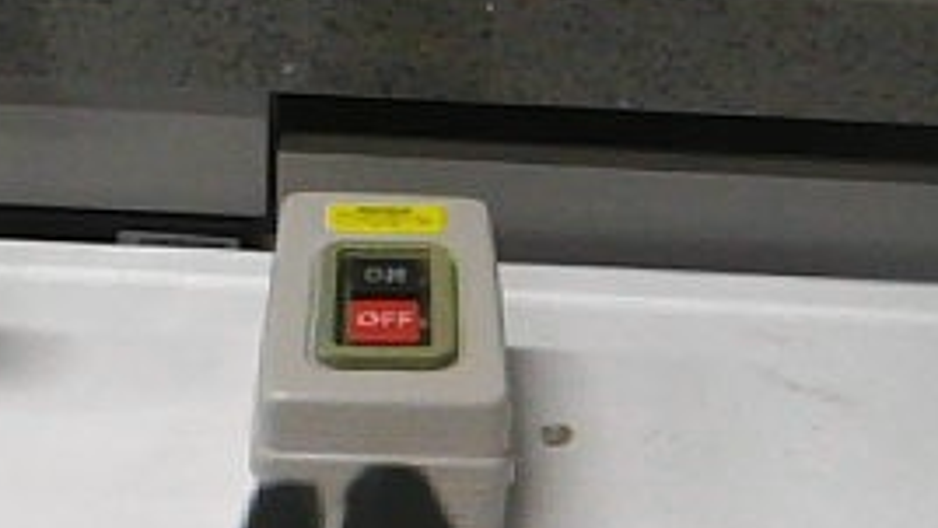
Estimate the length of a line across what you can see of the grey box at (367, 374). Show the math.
Physical span ≈ 5.9 cm
Edges: (256, 367), (514, 385)
Span in the image = sqrt((514 - 256)^2 + (385 - 367)^2) = 259 px
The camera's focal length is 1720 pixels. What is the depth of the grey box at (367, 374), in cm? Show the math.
Distance from the camera = focal length * physical span / span in the image = 1720 * 5.9 / 259 = 39.2 cm
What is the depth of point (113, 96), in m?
0.518
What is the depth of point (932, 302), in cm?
52.1
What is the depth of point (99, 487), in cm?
43.0
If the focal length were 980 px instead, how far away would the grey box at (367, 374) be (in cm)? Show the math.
Distance from the camera = focal length * physical span / span in the image = 980 * 5.9 / 259 = 22.3 cm
